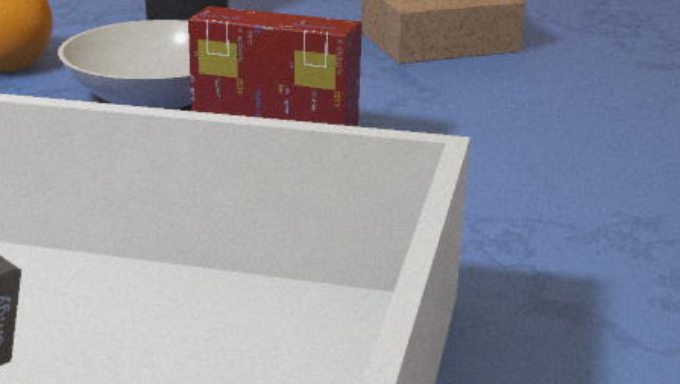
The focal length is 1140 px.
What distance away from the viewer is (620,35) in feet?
2.812

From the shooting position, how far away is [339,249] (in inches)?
19.55

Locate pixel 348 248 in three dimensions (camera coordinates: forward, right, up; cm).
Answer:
(49.5, 0.4, -2.4)

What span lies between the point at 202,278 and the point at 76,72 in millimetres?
226

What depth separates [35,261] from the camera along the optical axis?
51.6 centimetres

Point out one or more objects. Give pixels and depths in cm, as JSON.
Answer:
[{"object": "box", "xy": [442, 18], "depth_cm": 78.8}, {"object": "bowl", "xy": [132, 59], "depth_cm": 75.7}]

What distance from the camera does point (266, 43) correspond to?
0.617 metres

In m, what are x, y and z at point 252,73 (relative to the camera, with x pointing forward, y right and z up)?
(0.627, -0.048, 0.065)

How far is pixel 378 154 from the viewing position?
474mm

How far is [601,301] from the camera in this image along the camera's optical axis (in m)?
0.503

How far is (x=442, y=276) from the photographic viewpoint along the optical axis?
419 mm

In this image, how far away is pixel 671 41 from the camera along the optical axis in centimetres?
84.5
